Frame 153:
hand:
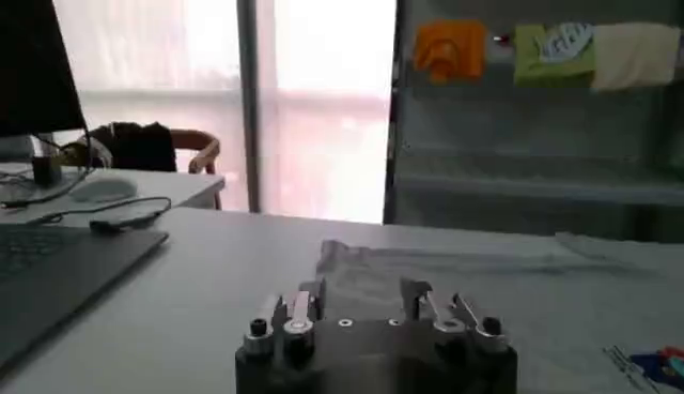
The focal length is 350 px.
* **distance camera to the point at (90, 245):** 43.3 cm
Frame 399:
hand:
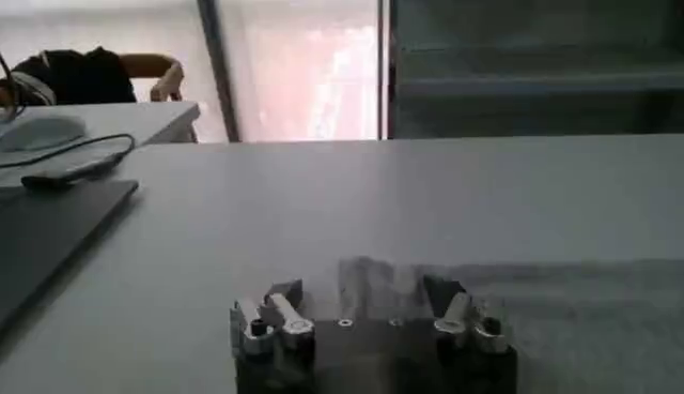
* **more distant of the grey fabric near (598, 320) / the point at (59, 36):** the point at (59, 36)
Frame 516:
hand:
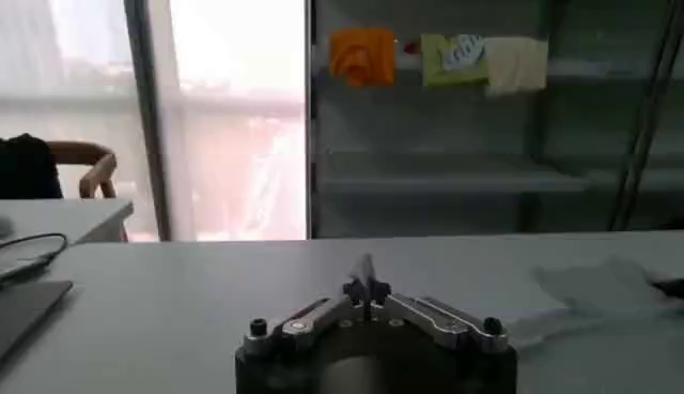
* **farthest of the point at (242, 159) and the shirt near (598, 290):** the point at (242, 159)
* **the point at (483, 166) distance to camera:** 128.3 cm
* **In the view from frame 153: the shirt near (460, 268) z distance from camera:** 42.2 cm
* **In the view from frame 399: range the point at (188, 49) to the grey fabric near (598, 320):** 171.0 cm
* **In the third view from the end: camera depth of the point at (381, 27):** 145.3 cm
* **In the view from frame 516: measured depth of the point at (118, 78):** 148.8 cm
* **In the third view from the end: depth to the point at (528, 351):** 29.1 cm
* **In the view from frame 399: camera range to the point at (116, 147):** 45.7 cm
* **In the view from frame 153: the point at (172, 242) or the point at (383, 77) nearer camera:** the point at (172, 242)
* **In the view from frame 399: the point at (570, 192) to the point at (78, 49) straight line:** 196.2 cm
